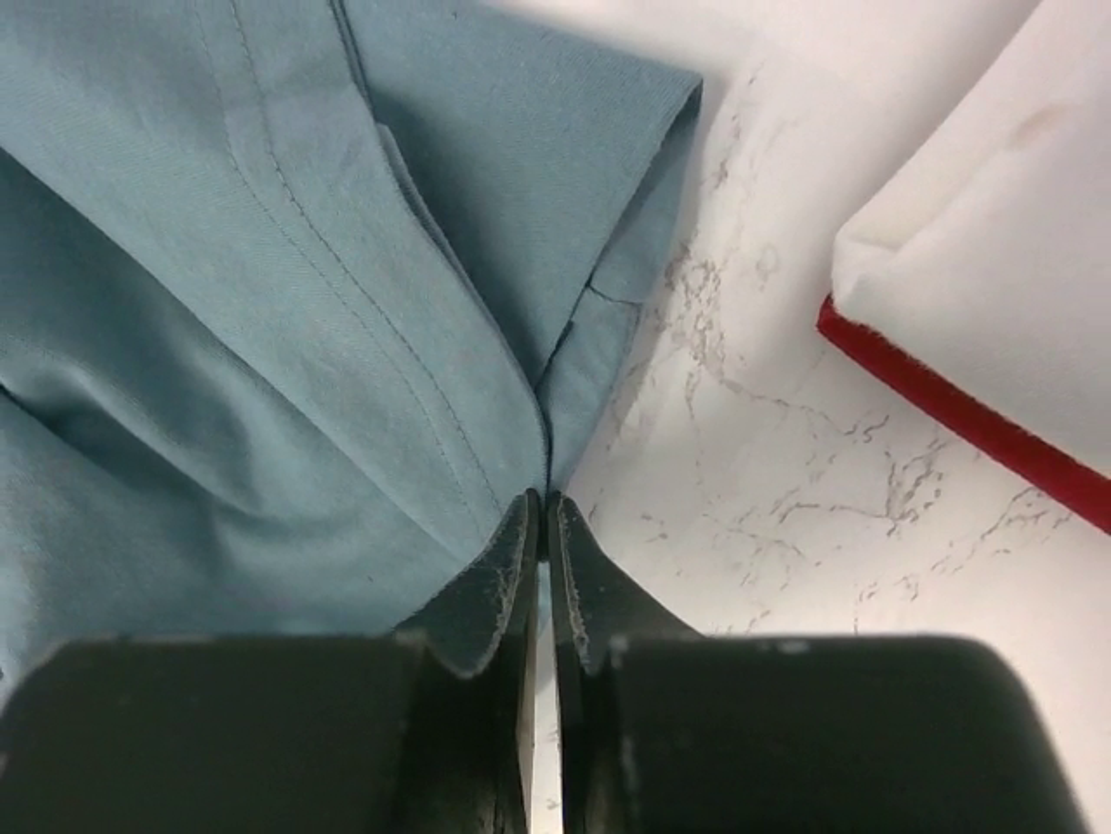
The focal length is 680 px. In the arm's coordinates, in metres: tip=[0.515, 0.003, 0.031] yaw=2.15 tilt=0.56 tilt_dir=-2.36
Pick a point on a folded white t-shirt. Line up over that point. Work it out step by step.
Folded white t-shirt: pixel (990, 261)
Where the gripper would land: (552, 481)
Error right in the picture ≈ 0.064 m
Error up in the picture ≈ 0.059 m
Picture right, in the arm's axes = (cos(yaw), sin(yaw)) = (cos(2.15), sin(2.15)) = (-0.547, 0.837)
Picture up, in the arm's axes = (-sin(yaw), cos(yaw)) = (-0.837, -0.547)
Move = error right * picture right + error up * picture up = 0.064 * (-0.547, 0.837) + 0.059 * (-0.837, -0.547) = (-0.084, 0.021) m
New position = tip + move = (0.515, 0.003) + (-0.084, 0.021) = (0.431, 0.024) m
Length of the move = sqrt((-0.084)^2 + 0.021^2) = 0.087 m
Lined up already (within 0.02 m)? 0.087 >= 0.02, so no
